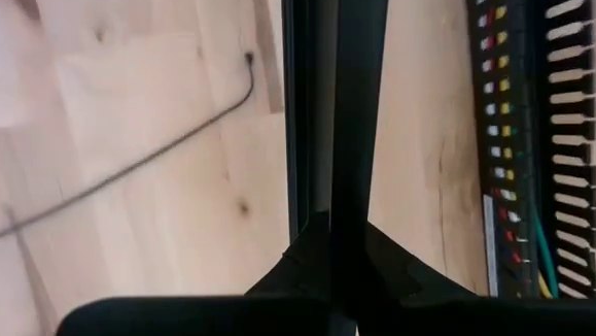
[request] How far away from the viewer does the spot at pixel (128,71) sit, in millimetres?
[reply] 208 millimetres
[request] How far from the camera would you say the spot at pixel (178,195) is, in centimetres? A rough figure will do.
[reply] 22 centimetres
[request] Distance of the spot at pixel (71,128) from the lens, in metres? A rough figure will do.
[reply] 0.21 metres
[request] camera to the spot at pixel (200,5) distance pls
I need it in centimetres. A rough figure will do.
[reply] 21 centimetres
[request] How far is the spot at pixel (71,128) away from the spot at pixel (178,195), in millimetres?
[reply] 75 millimetres
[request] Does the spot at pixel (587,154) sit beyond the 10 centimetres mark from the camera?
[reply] yes
